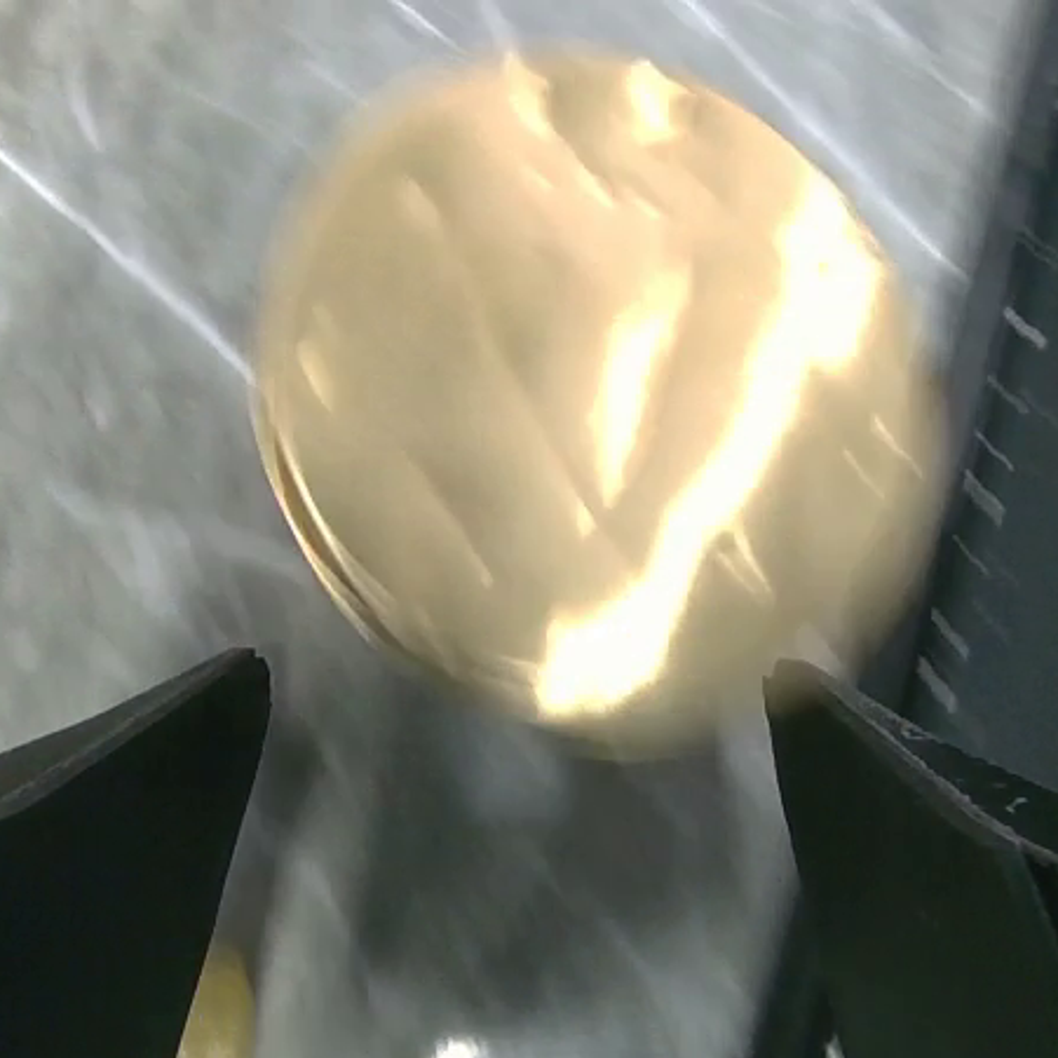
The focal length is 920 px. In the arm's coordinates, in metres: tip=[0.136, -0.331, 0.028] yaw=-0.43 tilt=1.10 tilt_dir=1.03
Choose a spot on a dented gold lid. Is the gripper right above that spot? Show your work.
Dented gold lid: pixel (599, 411)
Going straight down, the gripper lands at: (516, 678)
Error right in the picture ~ 0.000 m
Error up in the picture ~ 0.028 m
Picture right, in the arm's axes = (cos(yaw), sin(yaw)) = (cos(-0.43), sin(-0.43)) = (0.909, -0.417)
Picture up, in the arm's axes = (-sin(yaw), cos(yaw)) = (0.417, 0.909)
Move = error right * picture right + error up * picture up = 0.000 * (0.909, -0.417) + 0.028 * (0.417, 0.909) = (0.012, 0.025) m
New position = tip + move = (0.136, -0.331) + (0.012, 0.025) = (0.148, -0.306) m
Distance to move = sqrt(0.012**2 + 0.025**2) = 0.028 m
Lined up (within 0.02 m)? 0.028 >= 0.02, so no
